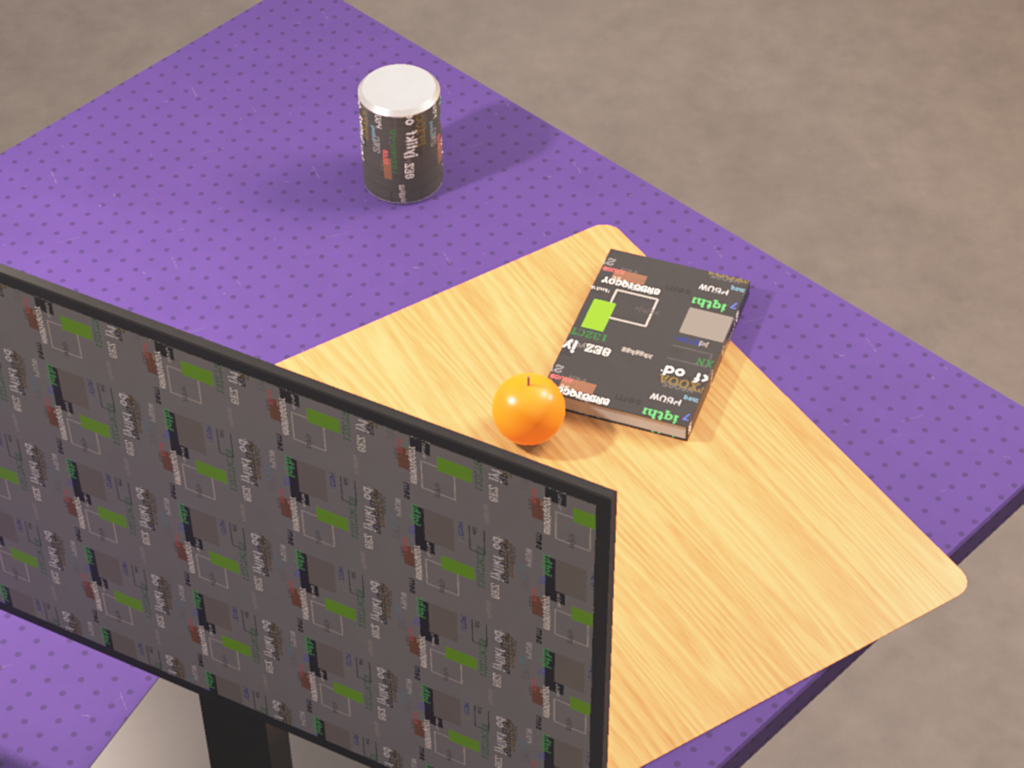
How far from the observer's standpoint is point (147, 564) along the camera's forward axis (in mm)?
1566

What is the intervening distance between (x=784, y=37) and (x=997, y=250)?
58.3cm

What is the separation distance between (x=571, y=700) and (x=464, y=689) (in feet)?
0.266

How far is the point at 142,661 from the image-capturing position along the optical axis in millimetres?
1654

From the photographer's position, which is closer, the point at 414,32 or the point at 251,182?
the point at 251,182

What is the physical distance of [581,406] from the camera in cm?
199.2

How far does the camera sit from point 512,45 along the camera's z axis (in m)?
3.843

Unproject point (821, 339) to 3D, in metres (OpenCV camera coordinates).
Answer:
(0.268, -0.039, 2.059)

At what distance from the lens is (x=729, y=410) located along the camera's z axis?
199.9 cm

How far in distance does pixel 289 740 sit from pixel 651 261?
0.611 m

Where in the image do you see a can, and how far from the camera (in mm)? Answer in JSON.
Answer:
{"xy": [401, 133], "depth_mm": 2124}

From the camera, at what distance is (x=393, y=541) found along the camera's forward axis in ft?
4.648

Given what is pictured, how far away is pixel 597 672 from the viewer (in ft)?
4.618

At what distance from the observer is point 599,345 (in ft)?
6.660

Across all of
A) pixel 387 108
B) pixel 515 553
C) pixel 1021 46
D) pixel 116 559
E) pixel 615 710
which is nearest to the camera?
pixel 515 553

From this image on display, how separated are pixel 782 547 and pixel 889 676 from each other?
1102 mm

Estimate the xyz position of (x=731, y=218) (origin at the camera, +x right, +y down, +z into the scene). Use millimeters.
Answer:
(327, -247, 3542)

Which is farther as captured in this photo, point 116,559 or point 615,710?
point 615,710
